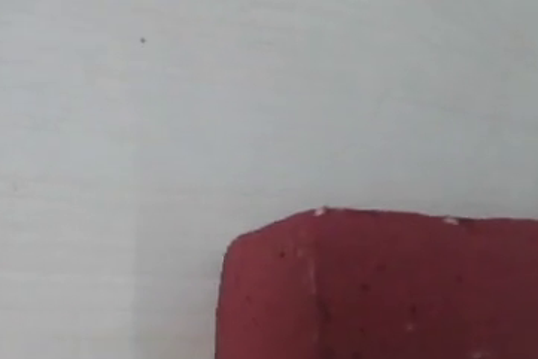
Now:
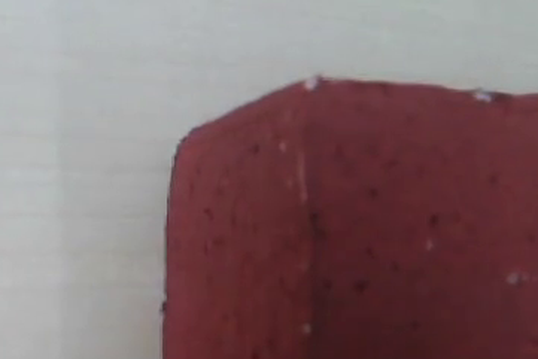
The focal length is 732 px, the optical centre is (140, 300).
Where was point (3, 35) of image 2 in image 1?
[98, 176]
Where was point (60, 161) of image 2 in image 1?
[136, 268]
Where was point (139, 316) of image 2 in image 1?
out of view
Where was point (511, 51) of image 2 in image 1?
[505, 180]
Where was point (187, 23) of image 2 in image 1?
[235, 164]
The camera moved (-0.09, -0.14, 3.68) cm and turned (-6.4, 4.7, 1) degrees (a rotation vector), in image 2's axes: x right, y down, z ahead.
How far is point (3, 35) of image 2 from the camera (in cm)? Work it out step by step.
In image 1: (98, 176)
Lens distortion: small
Without the rotation = (98, 176) rotated by (6.4, -4.7, -1) degrees = (32, 90)
Disparity in y = 90 - 35 = 55 px
Pixels from centre = 90 - 300 = -210 px
Depth = (focal length × move down - pixels from centre × move ahead) / disparity = (732 × (-0.14) - (-210) × 3.68) / 55 = (-102.48 - (-772.8)) / 55 = 670.32 / 55 = 12.2 cm
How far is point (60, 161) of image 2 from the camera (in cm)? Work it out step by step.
In image 1: (136, 268)
Lens distortion: small
Without the rotation = (136, 268) rotated by (6.4, -4.7, -1) degrees = (74, 186)
Disparity in y = 186 - 161 = 25 px
Pixels from centre = 186 - 300 = -114 px
Depth = (focal length × move down - pixels from centre × move ahead) / disparity = (732 × (-0.14) - (-114) × 3.68) / 25 = (-102.48 - (-419.52)) / 25 = 317.04 / 25 = 12.7 cm
